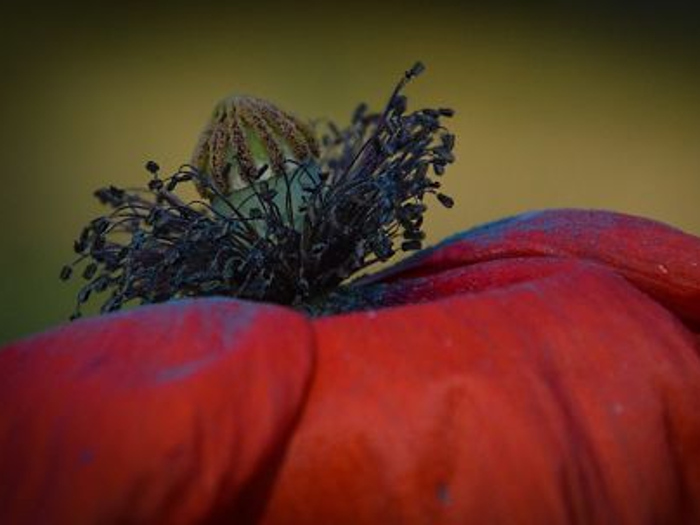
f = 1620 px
how long the dark stamen cluster is?
26 mm or so.

Work out how far the dark stamen cluster is from the camera's viewpoint.
Roughly 102 mm.

Estimate depth: the poppy seed capsule.
Looks like 103 mm.

